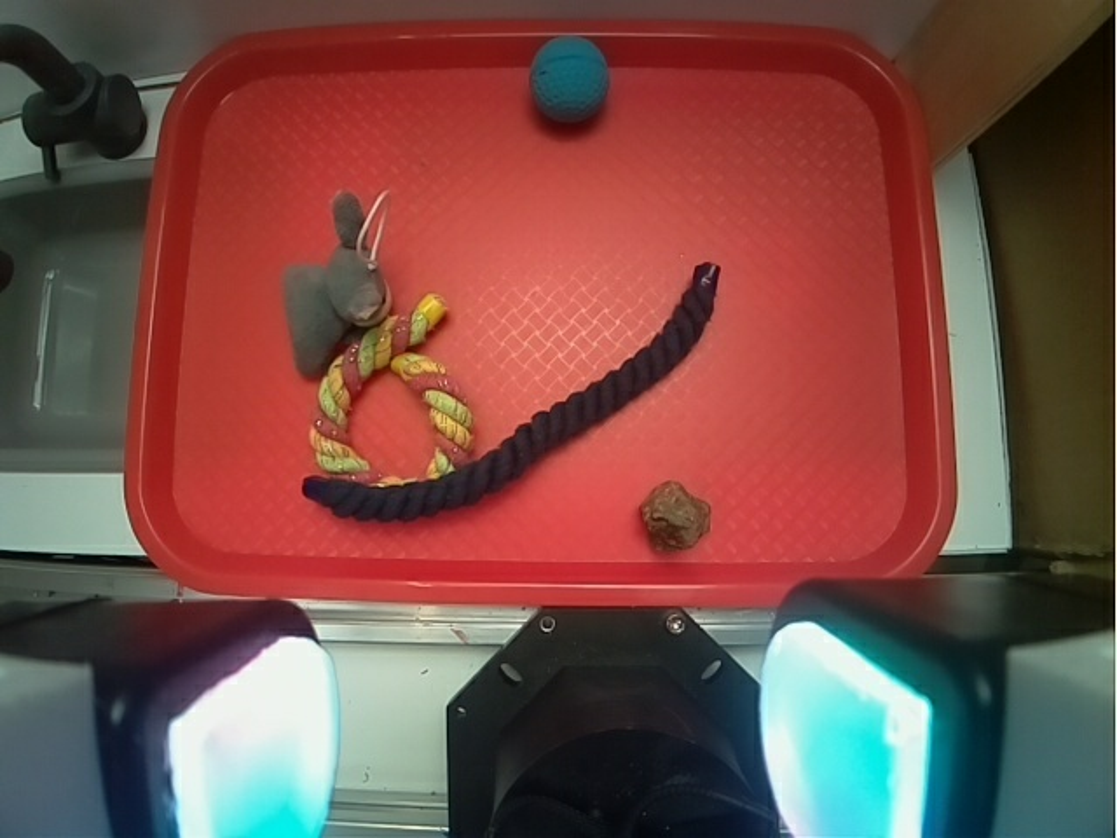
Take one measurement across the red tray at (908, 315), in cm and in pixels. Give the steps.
Actual size ~ 43.9 cm
Opposite edges: (140, 315), (943, 315)
Size in pixels = 943 - 140 = 803 px
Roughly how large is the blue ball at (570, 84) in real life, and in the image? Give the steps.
Actual size ~ 4.7 cm
Opposite edges: (570, 37), (570, 124)
Size in pixels = 124 - 37 = 87 px
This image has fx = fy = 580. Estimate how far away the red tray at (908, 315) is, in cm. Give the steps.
Distance = focal length * actual size / size in pixels = 580 * 43.9 / 803 = 31.7 cm
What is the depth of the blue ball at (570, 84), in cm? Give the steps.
Distance = focal length * actual size / size in pixels = 580 * 4.7 / 87 = 31.3 cm
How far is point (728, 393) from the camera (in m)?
0.31
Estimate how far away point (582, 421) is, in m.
0.30
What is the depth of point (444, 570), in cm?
29.7
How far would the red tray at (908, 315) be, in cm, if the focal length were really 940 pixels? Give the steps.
Distance = focal length * actual size / size in pixels = 940 * 43.9 / 803 = 51.4 cm
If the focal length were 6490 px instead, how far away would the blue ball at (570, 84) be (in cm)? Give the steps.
Distance = focal length * actual size / size in pixels = 6490 * 4.7 / 87 = 350.6 cm
